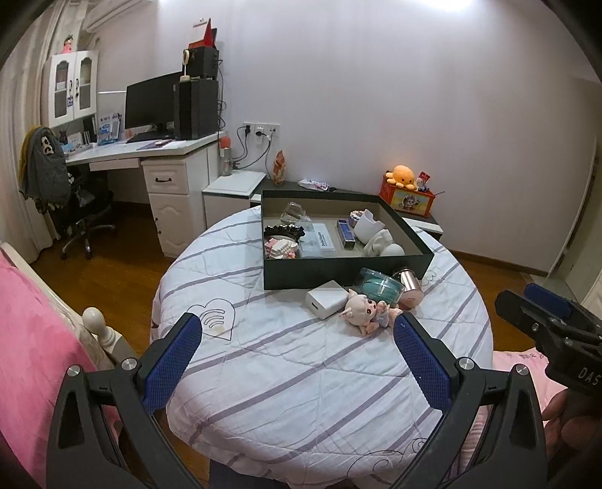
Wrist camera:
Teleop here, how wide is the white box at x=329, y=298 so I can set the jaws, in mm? I'd estimate 53 millimetres.
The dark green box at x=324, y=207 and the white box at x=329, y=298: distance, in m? About 0.262 metres.
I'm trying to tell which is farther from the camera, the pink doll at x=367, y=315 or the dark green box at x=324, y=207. The dark green box lies farther out.
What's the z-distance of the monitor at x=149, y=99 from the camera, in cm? The monitor at x=149, y=99 sits about 109.2 centimetres away.
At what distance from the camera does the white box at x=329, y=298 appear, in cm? The camera is 28.9 centimetres from the white box at x=329, y=298.
